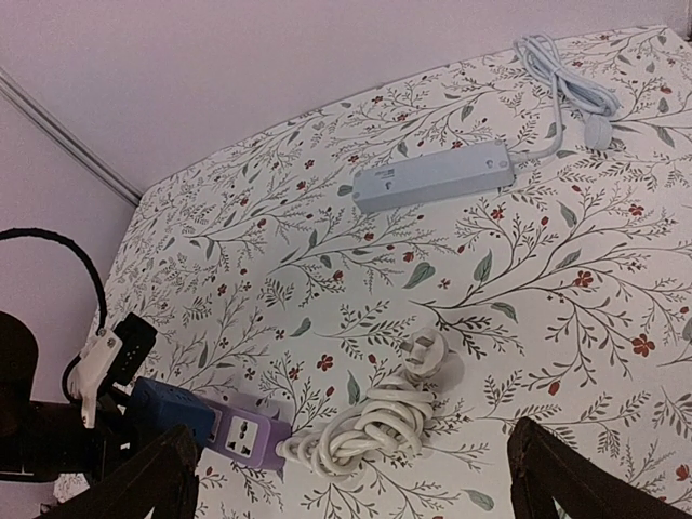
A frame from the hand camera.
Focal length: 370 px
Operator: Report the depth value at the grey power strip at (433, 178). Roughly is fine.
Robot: 0.36 m from the camera.
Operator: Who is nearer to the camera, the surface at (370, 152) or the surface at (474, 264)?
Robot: Should be the surface at (474, 264).
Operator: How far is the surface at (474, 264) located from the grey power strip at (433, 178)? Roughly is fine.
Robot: Estimated: 0.10 m.
